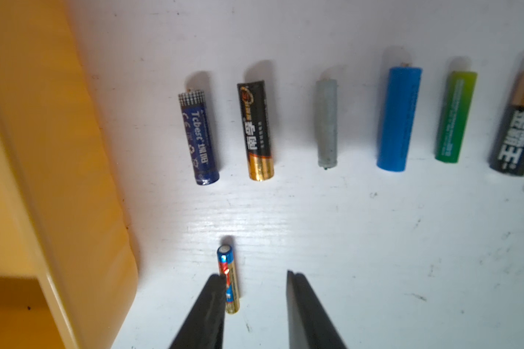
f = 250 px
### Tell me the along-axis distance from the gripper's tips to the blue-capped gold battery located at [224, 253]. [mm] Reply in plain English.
Estimated 44 mm.

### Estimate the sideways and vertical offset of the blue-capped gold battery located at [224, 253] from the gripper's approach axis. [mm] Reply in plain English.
It's 18 mm left and 34 mm down.

